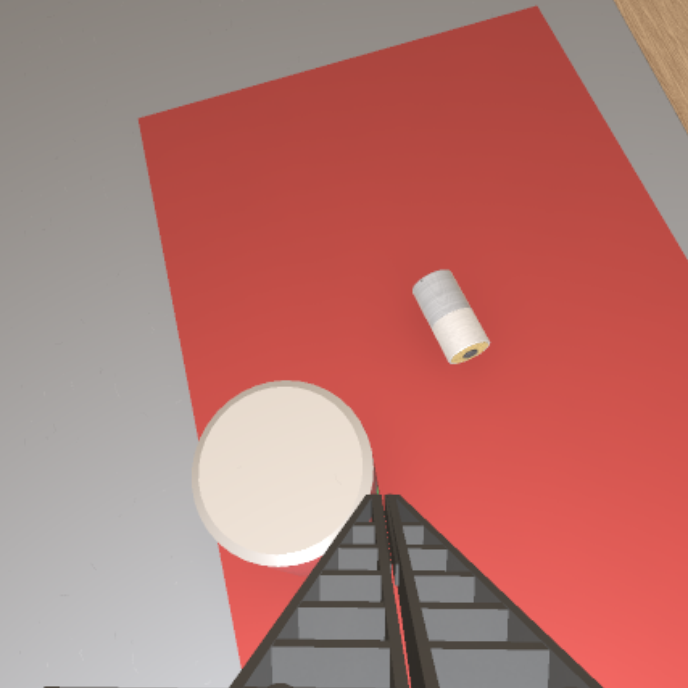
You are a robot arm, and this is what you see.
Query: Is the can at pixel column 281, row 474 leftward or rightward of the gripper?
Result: left
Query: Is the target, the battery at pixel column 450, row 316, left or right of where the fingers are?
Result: right
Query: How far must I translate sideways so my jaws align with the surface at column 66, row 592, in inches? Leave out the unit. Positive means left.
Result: 6.2
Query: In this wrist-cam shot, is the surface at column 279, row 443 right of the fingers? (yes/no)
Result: No.
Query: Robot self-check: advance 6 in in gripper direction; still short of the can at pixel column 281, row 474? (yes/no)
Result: No.
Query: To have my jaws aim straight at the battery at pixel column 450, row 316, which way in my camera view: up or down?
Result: up
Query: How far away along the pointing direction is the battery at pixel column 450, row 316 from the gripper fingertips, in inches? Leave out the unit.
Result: 8.6
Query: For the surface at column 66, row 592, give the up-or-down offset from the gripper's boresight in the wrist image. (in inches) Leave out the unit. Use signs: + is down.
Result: 5.3
